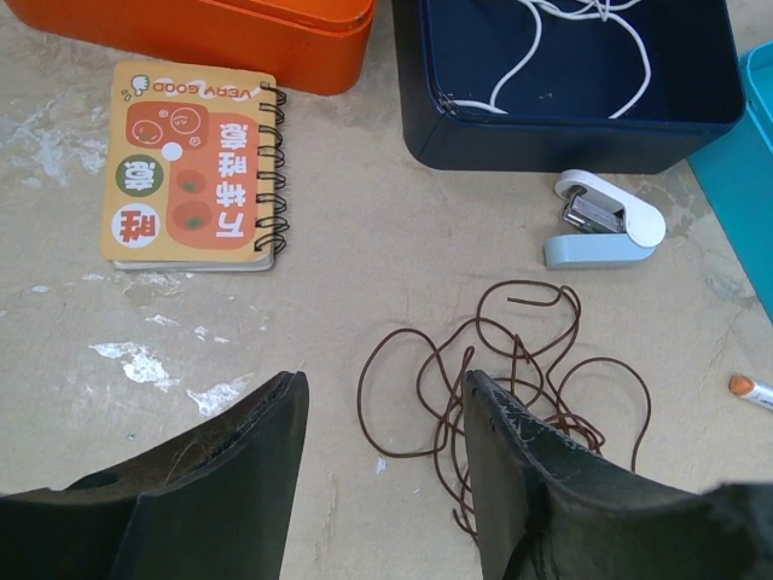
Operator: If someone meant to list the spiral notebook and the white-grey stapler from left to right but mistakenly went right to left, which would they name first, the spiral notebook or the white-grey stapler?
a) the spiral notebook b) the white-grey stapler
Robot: b
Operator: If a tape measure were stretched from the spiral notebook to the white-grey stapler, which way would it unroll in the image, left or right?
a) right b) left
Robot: a
